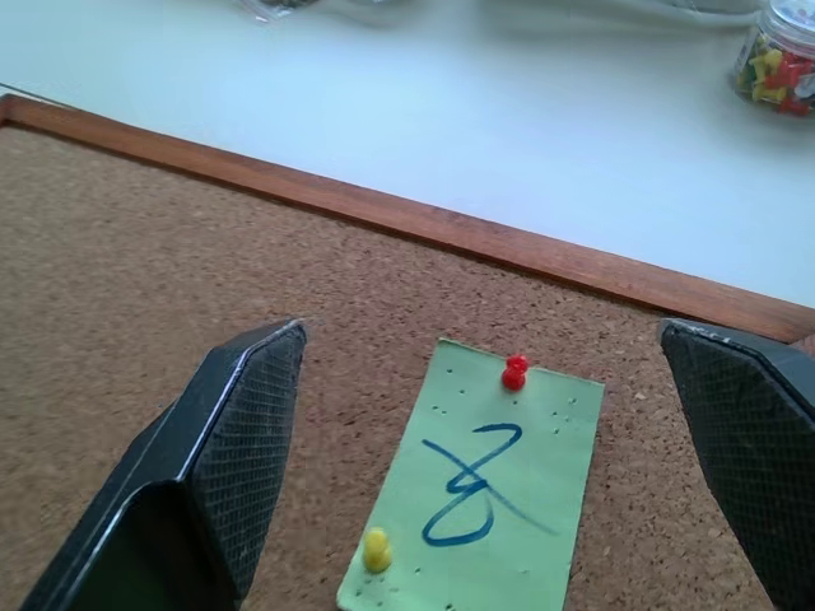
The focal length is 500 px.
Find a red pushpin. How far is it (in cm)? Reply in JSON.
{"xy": [513, 372], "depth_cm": 15.5}
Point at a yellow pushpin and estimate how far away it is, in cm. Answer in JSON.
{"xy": [377, 549], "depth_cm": 12.6}
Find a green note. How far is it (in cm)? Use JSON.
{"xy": [489, 497], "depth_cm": 13.6}
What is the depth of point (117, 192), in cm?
21.6
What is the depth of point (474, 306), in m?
0.175
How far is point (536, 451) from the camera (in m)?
0.143
